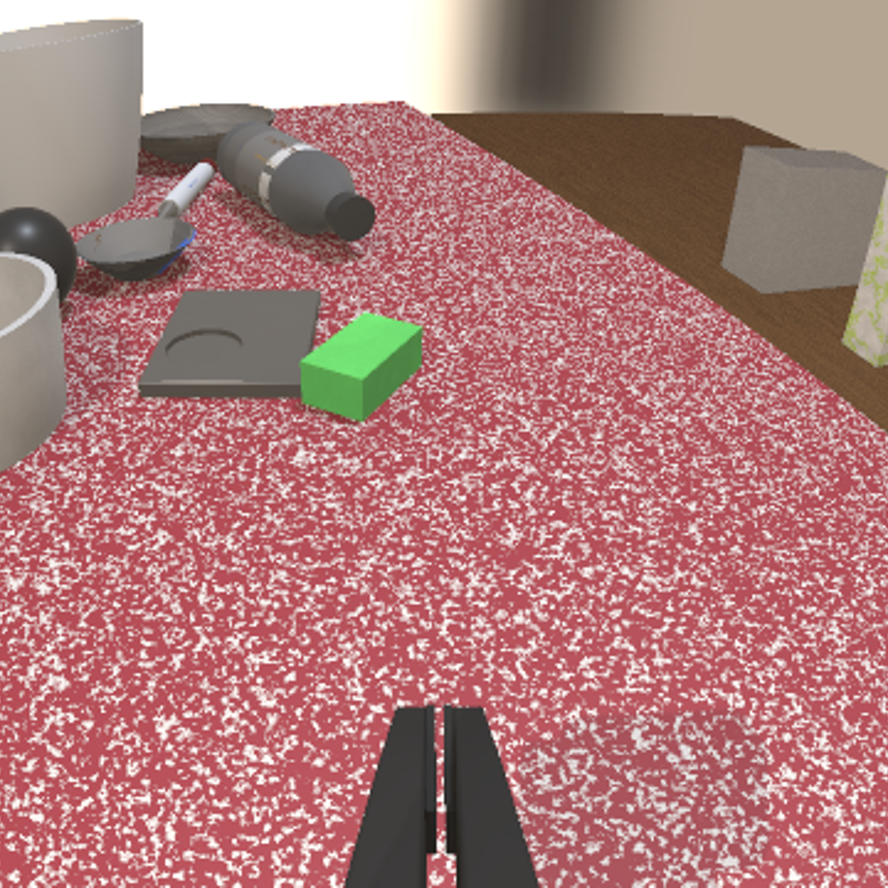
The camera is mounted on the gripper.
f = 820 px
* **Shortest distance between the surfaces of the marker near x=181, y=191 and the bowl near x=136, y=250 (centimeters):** 2.7
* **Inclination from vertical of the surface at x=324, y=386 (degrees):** 0
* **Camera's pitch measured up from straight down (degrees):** 55
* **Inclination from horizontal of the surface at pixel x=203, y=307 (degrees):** 0
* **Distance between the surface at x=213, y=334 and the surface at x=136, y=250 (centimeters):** 14.5
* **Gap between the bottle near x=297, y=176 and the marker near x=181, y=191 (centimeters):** 1.7
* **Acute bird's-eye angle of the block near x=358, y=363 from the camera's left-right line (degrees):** 65
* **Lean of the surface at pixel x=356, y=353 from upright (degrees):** 90
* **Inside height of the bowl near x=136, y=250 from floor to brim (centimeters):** 1.7
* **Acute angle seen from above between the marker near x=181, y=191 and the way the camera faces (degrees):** 2
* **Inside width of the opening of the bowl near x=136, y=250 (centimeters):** 7.7
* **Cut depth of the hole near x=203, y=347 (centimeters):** 0.3
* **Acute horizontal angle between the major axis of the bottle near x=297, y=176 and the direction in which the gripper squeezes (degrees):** 57
